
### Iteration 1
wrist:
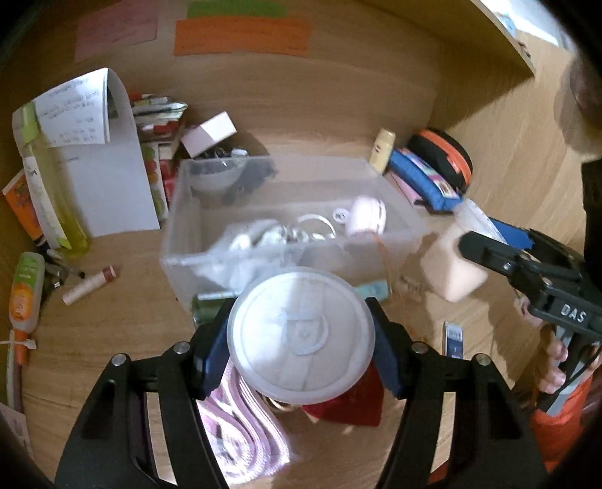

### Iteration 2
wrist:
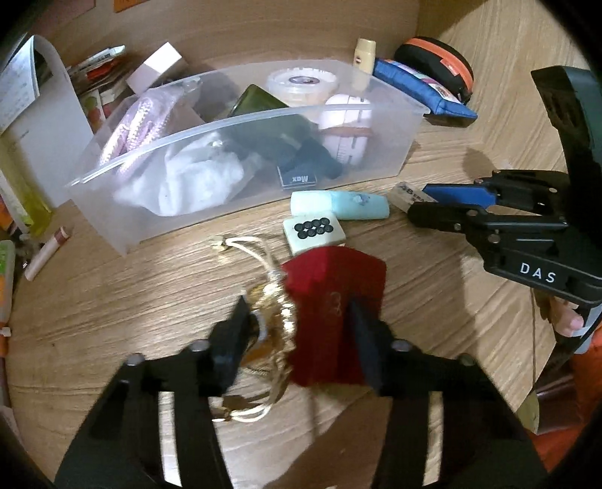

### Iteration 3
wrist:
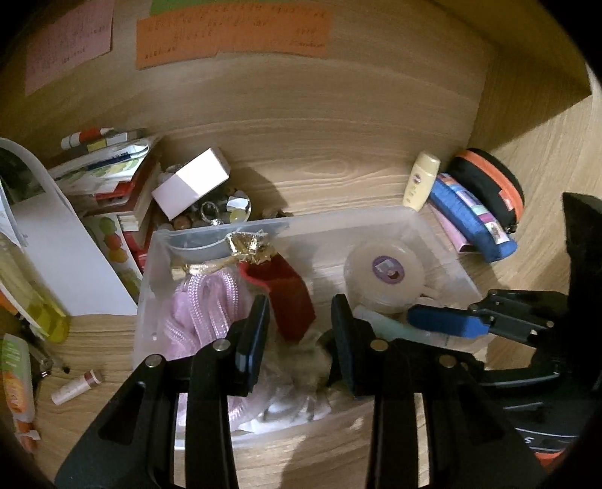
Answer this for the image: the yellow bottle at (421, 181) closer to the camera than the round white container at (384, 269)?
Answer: no
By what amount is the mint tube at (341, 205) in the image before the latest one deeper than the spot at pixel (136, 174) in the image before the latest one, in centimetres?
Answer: 5.2
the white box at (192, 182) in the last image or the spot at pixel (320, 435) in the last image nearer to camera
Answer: spot at pixel (320, 435) in the last image
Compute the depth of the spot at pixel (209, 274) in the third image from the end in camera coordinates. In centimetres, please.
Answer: 17.1
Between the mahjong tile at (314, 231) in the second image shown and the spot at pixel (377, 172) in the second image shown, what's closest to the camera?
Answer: mahjong tile at (314, 231) in the second image shown
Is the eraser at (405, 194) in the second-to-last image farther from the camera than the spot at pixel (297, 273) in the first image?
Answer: yes
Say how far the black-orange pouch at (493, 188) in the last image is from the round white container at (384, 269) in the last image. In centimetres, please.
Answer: 25.9
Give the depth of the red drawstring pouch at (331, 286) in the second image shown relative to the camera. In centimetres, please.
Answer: 11.1
